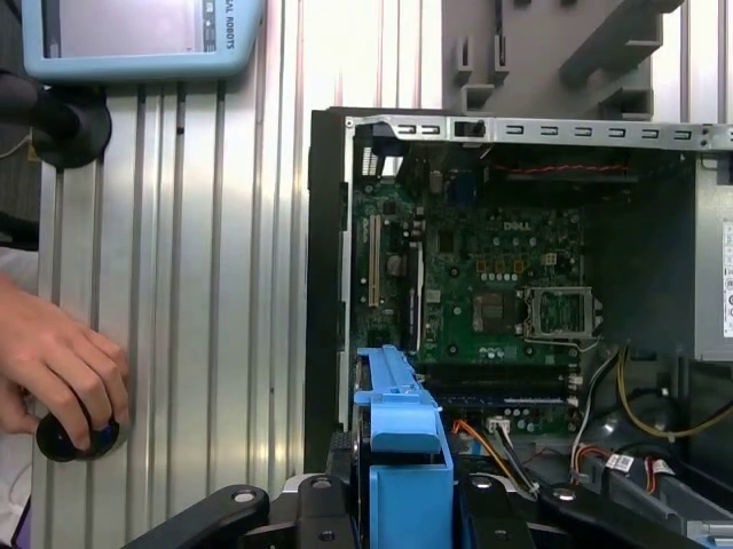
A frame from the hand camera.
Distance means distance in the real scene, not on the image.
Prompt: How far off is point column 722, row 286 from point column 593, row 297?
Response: It's about 119 mm.

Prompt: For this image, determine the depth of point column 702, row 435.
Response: The camera is 410 mm from point column 702, row 435.

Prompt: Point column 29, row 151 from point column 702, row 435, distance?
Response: Looks like 1619 mm.

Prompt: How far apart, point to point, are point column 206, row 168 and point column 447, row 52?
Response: Close to 270 mm.

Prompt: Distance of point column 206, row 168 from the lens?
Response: Maybe 456 mm.

